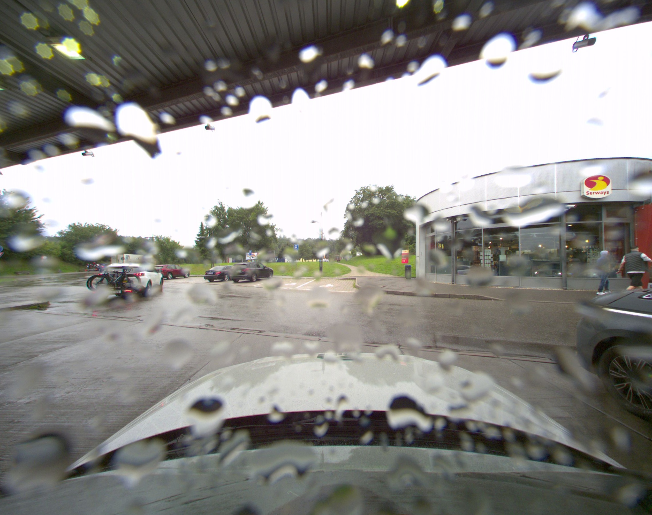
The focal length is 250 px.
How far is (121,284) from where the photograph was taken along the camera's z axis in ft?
34.9

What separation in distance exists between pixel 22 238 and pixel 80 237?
1597 centimetres

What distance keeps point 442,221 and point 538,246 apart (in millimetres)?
10830

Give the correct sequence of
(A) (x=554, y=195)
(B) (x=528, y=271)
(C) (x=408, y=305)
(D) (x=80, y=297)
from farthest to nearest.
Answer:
(B) (x=528, y=271)
(A) (x=554, y=195)
(D) (x=80, y=297)
(C) (x=408, y=305)

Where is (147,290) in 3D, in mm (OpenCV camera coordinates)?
(-8125, 1464, 11705)

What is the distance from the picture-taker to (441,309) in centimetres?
758

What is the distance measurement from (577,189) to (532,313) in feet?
24.3

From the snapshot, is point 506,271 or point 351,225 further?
point 351,225

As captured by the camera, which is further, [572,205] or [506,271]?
[506,271]

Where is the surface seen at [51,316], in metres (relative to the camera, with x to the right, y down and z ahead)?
(-7.99, 1.69, 7.58)

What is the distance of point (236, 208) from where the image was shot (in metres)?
50.9

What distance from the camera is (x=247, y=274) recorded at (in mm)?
19977

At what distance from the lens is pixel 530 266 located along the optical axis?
1150 cm

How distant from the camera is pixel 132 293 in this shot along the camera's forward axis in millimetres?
10846

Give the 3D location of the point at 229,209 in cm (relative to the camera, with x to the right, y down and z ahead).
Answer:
(-1871, -916, 4947)

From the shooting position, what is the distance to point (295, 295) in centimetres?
1152

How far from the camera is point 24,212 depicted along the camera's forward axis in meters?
42.4

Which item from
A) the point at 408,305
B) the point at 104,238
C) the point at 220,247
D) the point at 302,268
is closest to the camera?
the point at 408,305

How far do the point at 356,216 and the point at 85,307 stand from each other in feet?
119

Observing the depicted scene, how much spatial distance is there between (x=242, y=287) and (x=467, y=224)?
15.0 m

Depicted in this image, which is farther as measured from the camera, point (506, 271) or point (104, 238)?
point (104, 238)

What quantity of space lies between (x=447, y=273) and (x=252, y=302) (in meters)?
11.1

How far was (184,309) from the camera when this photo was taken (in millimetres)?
8446
